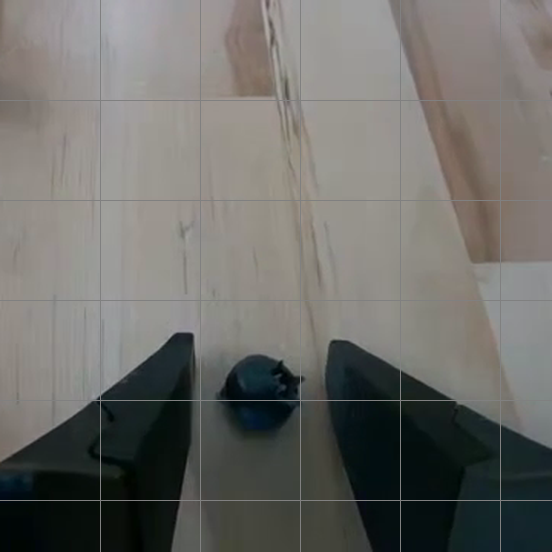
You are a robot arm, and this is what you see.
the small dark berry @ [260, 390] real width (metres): 0.014
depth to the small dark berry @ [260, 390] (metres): 0.099
